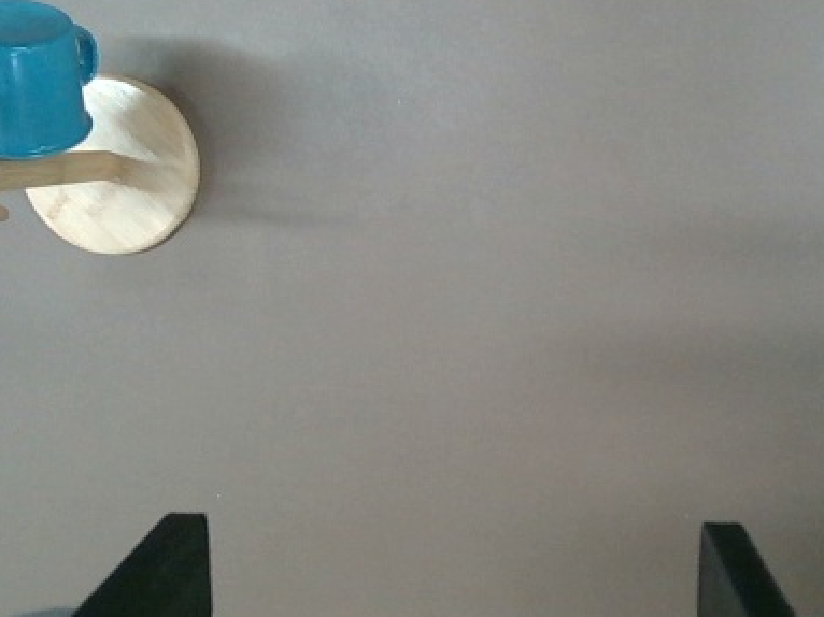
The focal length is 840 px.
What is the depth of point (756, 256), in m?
0.604
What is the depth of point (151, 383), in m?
0.631
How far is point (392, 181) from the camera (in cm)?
60.4
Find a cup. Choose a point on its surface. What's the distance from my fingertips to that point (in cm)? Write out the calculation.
Where the fingertips would meet: at (455, 569), depth ≈ 16.4 cm
Cup: at (24, 61), depth ≈ 44.5 cm
Forward = object depth − fingertip depth = 44.5 − 16.4 = 28.1 cm
Right of the fingertips ≈ -25.0 cm
Down from the fingertips ≈ -16.6 cm
Straight-line distance = √(forward² + right² + down²) = √(28.1² + (-25.0)² + (-16.6)²) = 41.1 cm
